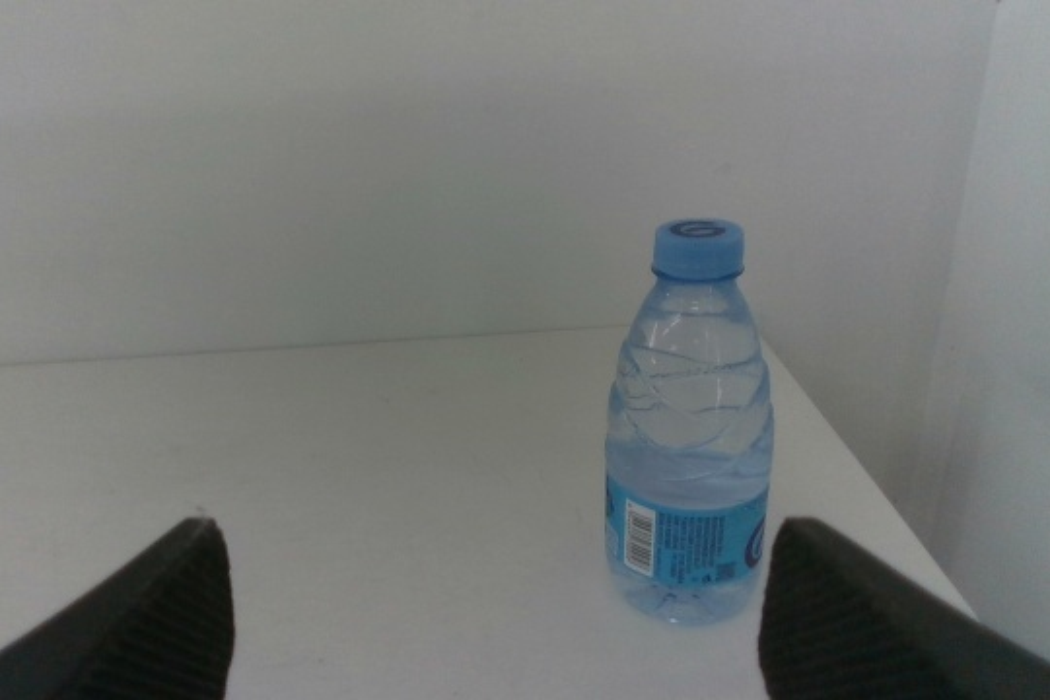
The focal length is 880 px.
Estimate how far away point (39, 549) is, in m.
0.43
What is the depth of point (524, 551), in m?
0.41
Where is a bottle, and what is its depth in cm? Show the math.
Location: (691, 420)
Edge pixels: (689, 220), (689, 623)
Apparent size = 623 − 220 = 403 px
True size ≈ 16.5 cm
Depth = focal length × true size ÷ apparent size = 880 × 16.5 ÷ 403 = 36.0 cm
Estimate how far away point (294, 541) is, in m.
0.43
